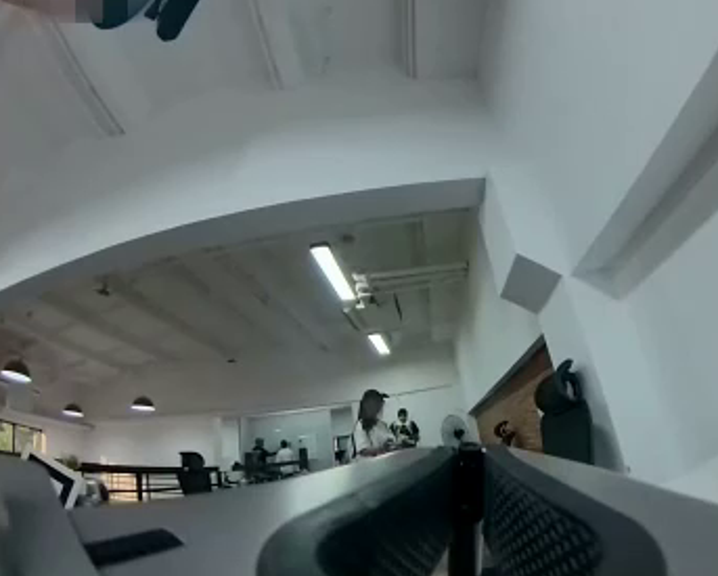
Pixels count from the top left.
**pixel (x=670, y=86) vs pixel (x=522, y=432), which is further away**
pixel (x=522, y=432)

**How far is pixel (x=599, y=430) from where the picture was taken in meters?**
0.831

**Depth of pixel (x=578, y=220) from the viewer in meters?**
0.899

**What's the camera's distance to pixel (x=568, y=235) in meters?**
0.987

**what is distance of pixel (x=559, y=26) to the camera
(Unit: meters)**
0.761

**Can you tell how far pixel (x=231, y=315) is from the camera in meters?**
5.865

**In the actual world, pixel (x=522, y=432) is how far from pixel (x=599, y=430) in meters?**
2.069

